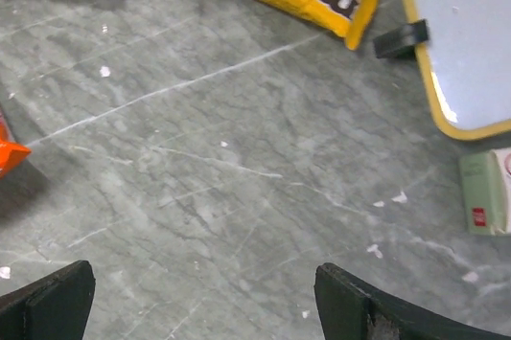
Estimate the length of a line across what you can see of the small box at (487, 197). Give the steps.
Real size ≈ 5.5 cm
Edge pixels: (487, 150), (487, 235)
Apparent size = 235 − 150 = 85 px
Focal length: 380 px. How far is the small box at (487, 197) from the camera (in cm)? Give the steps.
Distance from the camera = focal length × real size / apparent size = 380 × 5.5 / 85 = 24.6 cm
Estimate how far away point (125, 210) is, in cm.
26.7
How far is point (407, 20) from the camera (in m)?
0.26
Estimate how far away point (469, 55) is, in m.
0.23
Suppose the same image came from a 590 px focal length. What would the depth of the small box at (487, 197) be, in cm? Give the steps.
Distance from the camera = focal length × real size / apparent size = 590 × 5.5 / 85 = 38.2 cm
